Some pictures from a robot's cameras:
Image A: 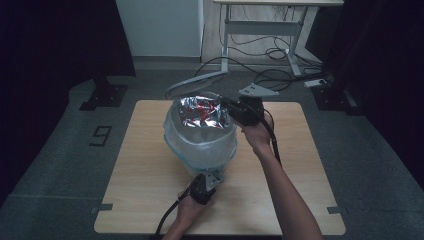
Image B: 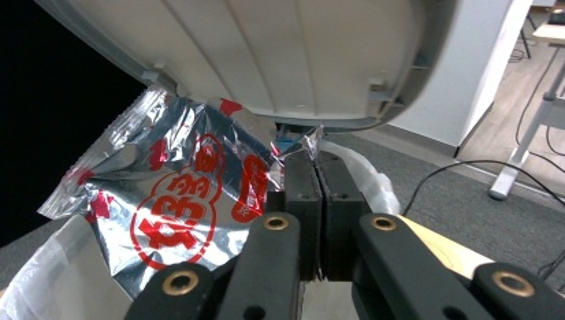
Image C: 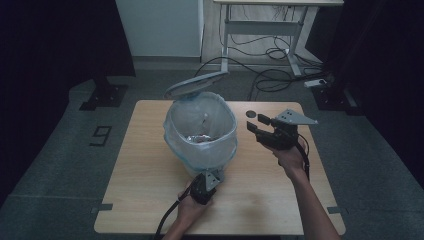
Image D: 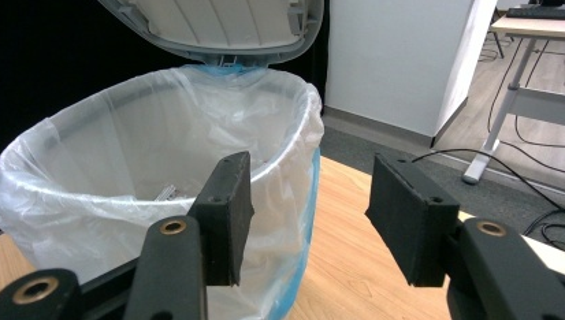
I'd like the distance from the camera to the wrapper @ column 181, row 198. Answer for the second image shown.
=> 0.134 m
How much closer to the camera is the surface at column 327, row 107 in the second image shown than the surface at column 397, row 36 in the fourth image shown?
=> 1.347 m
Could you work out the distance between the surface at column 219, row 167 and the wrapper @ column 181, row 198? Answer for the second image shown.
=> 0.024 m
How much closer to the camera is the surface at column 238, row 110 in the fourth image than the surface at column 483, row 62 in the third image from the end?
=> 1.061 m
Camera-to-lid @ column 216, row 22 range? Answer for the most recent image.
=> 0.262 m
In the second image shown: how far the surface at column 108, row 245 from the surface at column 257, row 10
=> 0.118 m
